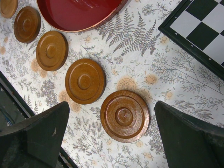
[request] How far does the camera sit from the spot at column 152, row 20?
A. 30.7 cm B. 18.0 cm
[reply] A
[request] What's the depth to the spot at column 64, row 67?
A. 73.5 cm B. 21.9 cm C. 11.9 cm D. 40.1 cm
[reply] D
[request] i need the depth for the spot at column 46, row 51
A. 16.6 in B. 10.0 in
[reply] A
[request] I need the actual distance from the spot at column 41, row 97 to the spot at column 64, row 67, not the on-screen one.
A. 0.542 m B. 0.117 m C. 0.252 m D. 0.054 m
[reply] B
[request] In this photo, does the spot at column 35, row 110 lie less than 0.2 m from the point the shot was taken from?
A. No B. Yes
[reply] A
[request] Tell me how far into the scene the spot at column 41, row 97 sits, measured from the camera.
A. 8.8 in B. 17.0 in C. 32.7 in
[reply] B
